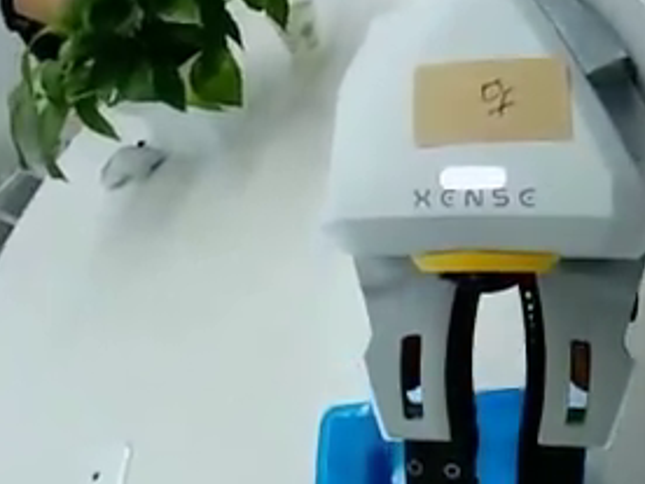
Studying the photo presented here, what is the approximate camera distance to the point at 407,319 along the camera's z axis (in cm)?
14.9

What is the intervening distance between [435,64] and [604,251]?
0.044 m

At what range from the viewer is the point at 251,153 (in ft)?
1.917

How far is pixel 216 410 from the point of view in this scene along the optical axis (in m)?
0.354

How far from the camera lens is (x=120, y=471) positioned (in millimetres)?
361

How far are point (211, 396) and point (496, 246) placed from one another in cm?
33.0

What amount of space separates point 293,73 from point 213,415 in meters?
0.511

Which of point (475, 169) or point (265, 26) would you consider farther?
point (265, 26)

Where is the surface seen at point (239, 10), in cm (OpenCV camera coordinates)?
(-24.9, -58.0, 115.5)

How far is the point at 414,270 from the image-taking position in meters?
0.146

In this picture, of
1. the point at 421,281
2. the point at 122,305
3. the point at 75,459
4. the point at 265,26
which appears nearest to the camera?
the point at 421,281

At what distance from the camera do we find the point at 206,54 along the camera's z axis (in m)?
0.501

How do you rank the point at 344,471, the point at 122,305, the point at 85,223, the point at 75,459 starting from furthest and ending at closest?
the point at 85,223, the point at 122,305, the point at 75,459, the point at 344,471

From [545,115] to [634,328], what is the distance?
25.1cm

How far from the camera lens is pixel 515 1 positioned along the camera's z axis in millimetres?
77

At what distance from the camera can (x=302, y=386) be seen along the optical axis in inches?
13.16

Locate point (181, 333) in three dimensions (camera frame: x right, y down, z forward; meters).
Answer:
(-0.130, 0.075, 0.428)

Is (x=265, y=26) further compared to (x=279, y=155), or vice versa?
(x=265, y=26)

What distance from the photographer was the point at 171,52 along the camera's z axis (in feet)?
1.625

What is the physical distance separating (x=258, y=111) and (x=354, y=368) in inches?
17.24

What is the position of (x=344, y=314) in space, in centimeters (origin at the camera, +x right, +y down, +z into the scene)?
(1.6, 5.2, 36.0)

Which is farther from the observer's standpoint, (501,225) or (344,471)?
(344,471)
